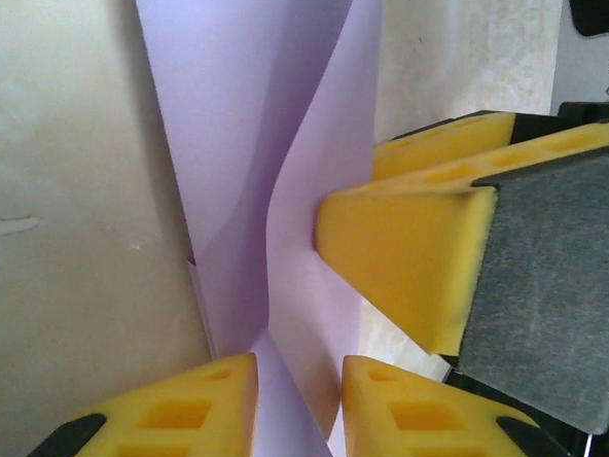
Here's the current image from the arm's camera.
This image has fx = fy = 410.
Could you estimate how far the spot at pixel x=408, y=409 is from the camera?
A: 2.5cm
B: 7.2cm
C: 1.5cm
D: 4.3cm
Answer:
B
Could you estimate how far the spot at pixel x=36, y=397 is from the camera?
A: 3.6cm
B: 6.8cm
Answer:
B
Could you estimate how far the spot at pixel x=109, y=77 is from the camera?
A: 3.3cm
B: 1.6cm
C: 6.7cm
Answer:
C
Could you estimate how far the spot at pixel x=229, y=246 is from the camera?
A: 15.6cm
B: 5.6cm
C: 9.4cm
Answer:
C
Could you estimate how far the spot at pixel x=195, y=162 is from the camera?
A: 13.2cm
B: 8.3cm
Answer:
B
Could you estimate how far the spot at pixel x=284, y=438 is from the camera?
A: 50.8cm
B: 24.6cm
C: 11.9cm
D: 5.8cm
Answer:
C
